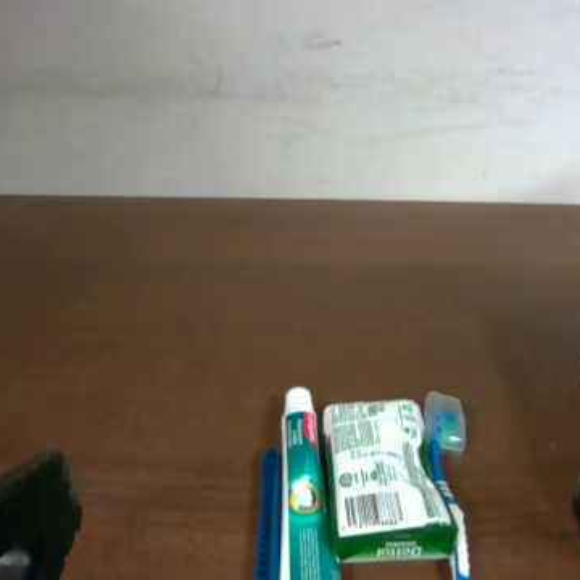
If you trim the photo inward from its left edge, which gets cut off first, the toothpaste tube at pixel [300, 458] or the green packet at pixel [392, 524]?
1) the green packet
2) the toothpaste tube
2
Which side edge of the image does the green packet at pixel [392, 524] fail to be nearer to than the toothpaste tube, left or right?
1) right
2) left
2
